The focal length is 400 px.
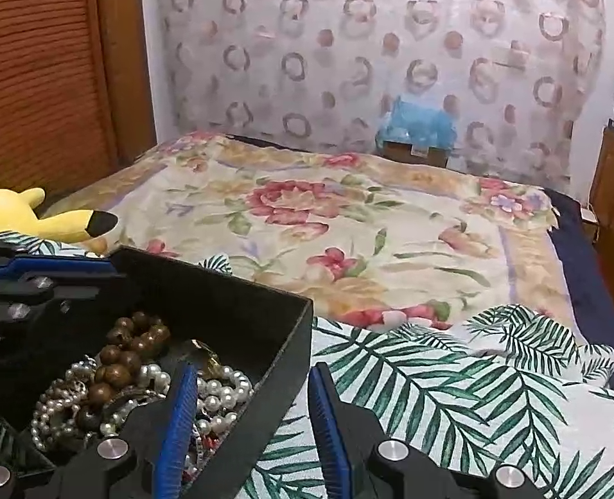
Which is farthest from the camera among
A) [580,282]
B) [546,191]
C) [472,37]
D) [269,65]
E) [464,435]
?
[269,65]

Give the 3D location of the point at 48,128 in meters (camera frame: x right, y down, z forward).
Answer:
(-0.752, -0.381, 0.958)

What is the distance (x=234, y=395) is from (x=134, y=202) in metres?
0.914

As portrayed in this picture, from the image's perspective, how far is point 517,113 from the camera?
1649mm

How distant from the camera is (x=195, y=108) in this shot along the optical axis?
2.145 metres

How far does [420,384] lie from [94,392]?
0.174 m

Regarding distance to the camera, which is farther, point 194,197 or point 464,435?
point 194,197

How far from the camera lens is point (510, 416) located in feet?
0.624

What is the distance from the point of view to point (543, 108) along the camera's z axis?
5.197 ft

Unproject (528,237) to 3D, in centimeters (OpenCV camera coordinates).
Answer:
(61.0, -4.3, 96.6)

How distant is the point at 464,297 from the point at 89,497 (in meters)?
0.757

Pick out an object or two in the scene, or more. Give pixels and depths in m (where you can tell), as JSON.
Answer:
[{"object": "black open box", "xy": [255, 320], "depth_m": 0.201}, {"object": "brown bead bracelet", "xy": [120, 358]}, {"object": "yellow plush toy", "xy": [11, 214], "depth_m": 0.582}, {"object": "palm-leaf cloth", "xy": [447, 410], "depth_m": 0.196}]

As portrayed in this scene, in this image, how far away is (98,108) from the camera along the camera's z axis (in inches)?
45.12

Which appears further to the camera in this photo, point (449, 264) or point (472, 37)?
point (472, 37)

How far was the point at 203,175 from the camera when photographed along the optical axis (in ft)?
3.958

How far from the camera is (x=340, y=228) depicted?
0.949 metres

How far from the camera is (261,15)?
1.776m

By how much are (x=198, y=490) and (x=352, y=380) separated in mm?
121
